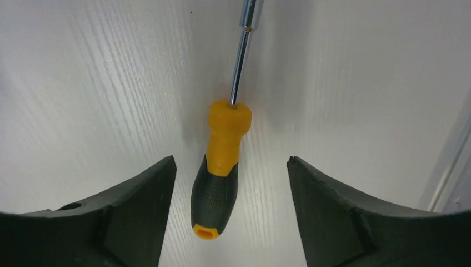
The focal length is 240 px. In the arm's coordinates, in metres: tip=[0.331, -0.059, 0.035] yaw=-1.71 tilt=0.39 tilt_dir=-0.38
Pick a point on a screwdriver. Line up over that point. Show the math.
Screwdriver: at (229, 118)
Where the gripper would land: (231, 159)
Gap right in the picture ≈ -0.001 m
Gap up in the picture ≈ 0.027 m
Picture right, in the arm's axes = (cos(yaw), sin(yaw)) = (cos(-1.71), sin(-1.71)) = (-0.139, -0.990)
Picture up, in the arm's axes = (-sin(yaw), cos(yaw)) = (0.990, -0.139)
Move = gap right × picture right + gap up × picture up = -0.001 × (-0.139, -0.990) + 0.027 × (0.990, -0.139) = (0.027, -0.003) m
Goal = tip + move = (0.331, -0.059) + (0.027, -0.003) = (0.358, -0.062) m
Distance to move = √(0.027² + (-0.003)²) = 0.027 m
Lined up before the move (within 0.02 m)? 0.027 ≥ 0.02, so no
